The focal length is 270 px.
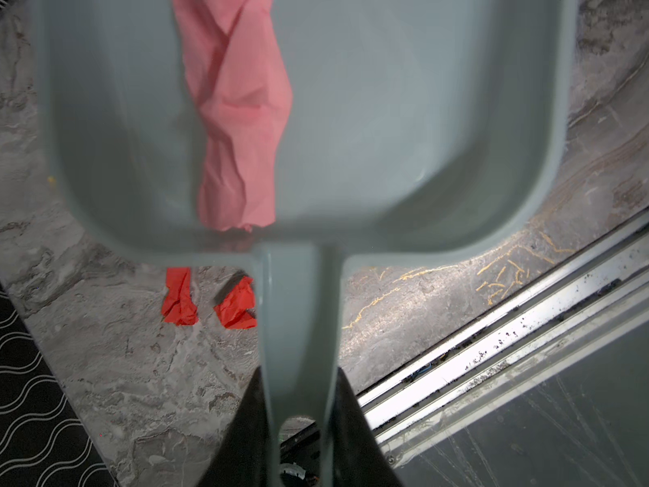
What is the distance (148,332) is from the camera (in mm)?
376

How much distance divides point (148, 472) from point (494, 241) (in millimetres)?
543

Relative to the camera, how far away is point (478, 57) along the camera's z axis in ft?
0.235

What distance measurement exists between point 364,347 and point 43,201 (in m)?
0.505

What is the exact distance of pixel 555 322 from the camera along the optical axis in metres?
0.333

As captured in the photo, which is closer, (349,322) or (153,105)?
(153,105)

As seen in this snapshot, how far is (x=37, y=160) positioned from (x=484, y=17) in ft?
1.844

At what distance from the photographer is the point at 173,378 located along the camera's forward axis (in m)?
0.378

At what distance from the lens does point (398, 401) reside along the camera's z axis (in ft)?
1.150

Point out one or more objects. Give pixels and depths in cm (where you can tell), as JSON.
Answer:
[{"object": "pink scrap", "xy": [240, 113]}, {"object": "dustpan", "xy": [383, 127], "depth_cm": 8.0}]

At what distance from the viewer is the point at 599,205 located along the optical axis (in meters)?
0.314

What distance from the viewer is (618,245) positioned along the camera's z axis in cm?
31.6

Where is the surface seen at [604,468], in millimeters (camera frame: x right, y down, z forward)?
(299, 225, 332)

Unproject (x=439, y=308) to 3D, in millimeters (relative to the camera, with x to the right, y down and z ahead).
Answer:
(134, 71, 338)

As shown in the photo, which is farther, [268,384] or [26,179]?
[26,179]

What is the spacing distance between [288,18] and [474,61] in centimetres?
5.1

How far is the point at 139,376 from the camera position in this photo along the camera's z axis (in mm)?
383
